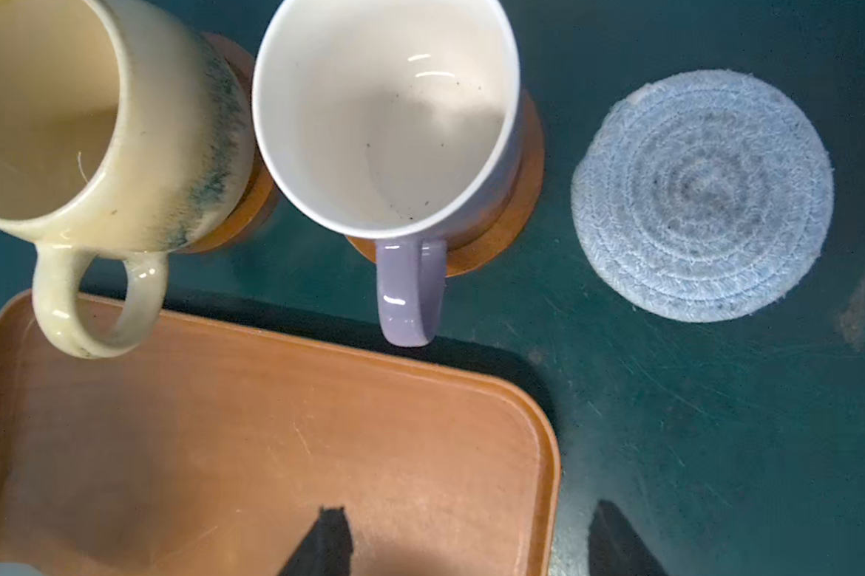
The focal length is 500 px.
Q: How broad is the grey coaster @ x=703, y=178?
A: 108 millimeters
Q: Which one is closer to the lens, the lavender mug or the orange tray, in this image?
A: the lavender mug
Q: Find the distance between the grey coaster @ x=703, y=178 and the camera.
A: 226 millimeters
